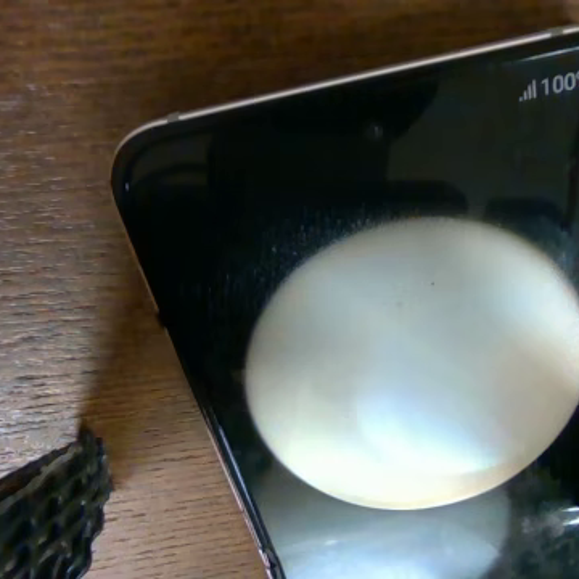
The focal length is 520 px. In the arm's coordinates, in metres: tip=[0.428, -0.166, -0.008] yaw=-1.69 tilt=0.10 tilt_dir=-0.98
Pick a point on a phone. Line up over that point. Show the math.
Phone: pixel (483, 134)
Spot straight below the gripper: (352, 475)
Offset right in the image ≈ 0.017 m
Offset up in the image ≈ 0.060 m
Image right, in the arm's axes = (cos(yaw), sin(yaw)) = (cos(-1.69), sin(-1.69)) = (-0.119, -0.993)
Image up, in the arm's axes = (-sin(yaw), cos(yaw)) = (0.993, -0.119)
Move = offset right × image right + offset up × image up = 0.017 × (-0.119, -0.993) + 0.060 × (0.993, -0.119) = (0.058, -0.024) m
Target = tip + move = (0.428, -0.166) + (0.058, -0.024) = (0.486, -0.190) m
Distance to move = √(0.058² + (-0.024)²) = 0.063 m
Lined up to begin with (within 0.02 m)? 0.063 ≥ 0.02, so no
